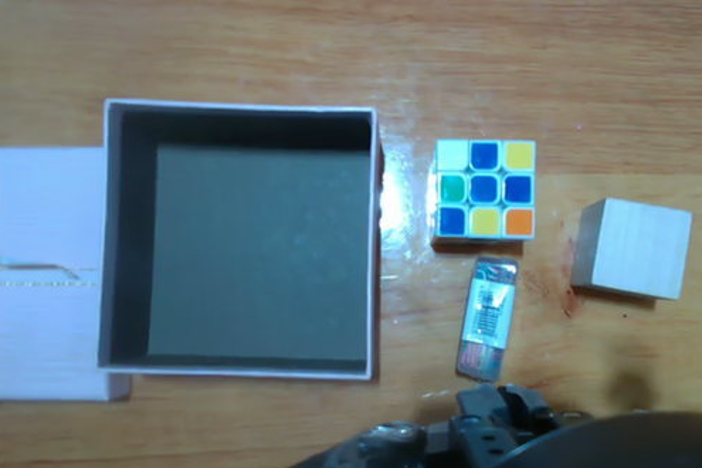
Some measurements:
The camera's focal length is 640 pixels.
To grasp the multicoloured puzzle cube @ (484, 168), the gripper must open about 5.5 cm.
